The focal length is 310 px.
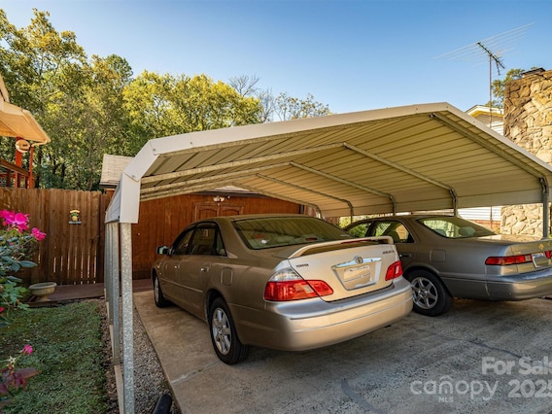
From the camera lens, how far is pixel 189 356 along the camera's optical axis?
3508mm

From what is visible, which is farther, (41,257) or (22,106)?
(22,106)

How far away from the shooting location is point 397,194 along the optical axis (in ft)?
24.8

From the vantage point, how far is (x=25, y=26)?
19.9 meters

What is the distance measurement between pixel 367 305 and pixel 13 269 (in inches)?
111

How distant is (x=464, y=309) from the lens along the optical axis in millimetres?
4912

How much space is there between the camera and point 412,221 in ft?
16.7

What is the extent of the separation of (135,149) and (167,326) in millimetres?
21284

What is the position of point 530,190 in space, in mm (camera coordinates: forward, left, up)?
(5910, -4778, 303)

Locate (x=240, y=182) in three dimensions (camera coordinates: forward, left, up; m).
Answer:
(7.72, 0.89, 0.62)

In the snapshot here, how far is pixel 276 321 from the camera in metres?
2.63

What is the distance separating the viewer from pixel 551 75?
12.0m

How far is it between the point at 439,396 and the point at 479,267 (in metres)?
2.13

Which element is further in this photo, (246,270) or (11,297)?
(246,270)

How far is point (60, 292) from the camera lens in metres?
6.68

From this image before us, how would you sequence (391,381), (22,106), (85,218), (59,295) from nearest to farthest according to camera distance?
(391,381) → (59,295) → (85,218) → (22,106)

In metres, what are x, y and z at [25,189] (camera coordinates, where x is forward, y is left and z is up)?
(6.82, 5.59, 0.38)

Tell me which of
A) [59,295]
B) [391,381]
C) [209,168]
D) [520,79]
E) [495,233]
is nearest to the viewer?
[391,381]

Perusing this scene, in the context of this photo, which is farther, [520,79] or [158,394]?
[520,79]

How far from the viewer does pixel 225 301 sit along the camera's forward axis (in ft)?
10.7

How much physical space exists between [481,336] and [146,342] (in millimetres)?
4202

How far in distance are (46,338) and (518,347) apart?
225 inches

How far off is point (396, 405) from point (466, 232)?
333 cm
